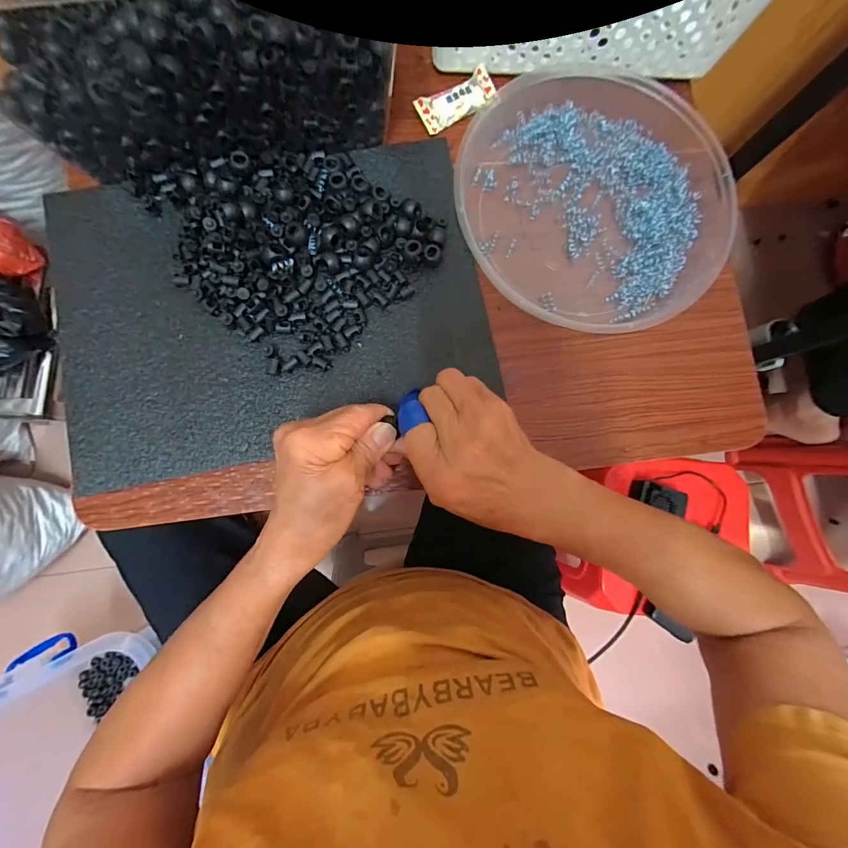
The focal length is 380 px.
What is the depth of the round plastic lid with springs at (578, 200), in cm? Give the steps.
Edges: (455, 200), (738, 200)
Actual size ≈ 24.3 cm
Size in pixels = 738 - 455 = 283 px
Depth = focal length · actual size / size in pixels = 380 · 24.3 / 283 = 32.6 cm
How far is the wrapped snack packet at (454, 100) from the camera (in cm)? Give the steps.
Edges: (420, 119), (492, 80)
Actual size ≈ 7.4 cm
Size in pixels = √((492 - 420)² + (119 - 80)²) = 82 px
Depth = focal length · actual size / size in pixels = 380 · 7.4 / 82 = 34.3 cm
